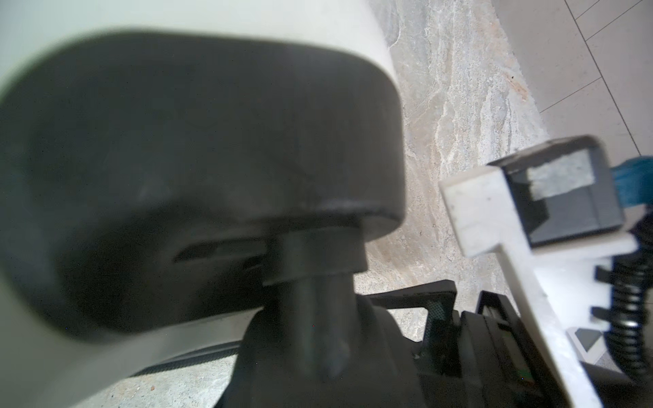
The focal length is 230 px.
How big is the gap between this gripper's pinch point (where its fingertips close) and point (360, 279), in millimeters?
184

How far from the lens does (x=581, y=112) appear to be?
15.44 inches

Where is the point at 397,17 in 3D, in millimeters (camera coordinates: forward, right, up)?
(356, 127, 288)

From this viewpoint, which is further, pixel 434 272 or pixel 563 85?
pixel 563 85

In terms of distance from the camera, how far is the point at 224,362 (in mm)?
79

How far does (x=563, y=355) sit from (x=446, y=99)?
362 mm

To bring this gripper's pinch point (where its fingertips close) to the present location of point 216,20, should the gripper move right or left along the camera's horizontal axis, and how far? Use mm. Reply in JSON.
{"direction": "left", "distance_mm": 19}

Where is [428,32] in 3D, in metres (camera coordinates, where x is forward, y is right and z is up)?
(0.363, 0.179, 0.273)

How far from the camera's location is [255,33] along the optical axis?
46mm

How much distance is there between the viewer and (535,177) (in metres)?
0.07

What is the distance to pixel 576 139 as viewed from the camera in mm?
73

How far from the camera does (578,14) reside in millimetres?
393

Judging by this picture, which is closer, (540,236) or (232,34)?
(232,34)

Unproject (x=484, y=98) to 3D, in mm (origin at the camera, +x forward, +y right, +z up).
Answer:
(361, 266, 173)

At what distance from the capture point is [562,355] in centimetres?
7.2

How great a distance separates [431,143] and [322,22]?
32.6cm

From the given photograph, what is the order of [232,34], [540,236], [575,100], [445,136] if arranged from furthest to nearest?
1. [575,100]
2. [445,136]
3. [540,236]
4. [232,34]

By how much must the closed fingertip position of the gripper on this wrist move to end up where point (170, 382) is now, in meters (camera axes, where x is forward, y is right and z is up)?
(0.122, -0.137, -0.097)

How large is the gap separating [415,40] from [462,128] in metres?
0.15

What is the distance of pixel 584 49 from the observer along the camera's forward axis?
1.286 ft

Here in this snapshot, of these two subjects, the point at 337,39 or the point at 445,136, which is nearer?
the point at 337,39

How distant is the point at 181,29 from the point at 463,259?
1.145 feet

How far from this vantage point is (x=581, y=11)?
0.39 metres

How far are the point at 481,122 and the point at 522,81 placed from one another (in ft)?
0.42

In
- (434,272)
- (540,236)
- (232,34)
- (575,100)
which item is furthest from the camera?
(575,100)

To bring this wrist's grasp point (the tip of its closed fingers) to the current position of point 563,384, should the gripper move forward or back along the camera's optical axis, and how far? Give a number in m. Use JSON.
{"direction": "back", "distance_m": 0.022}

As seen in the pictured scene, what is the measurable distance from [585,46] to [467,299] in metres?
0.47
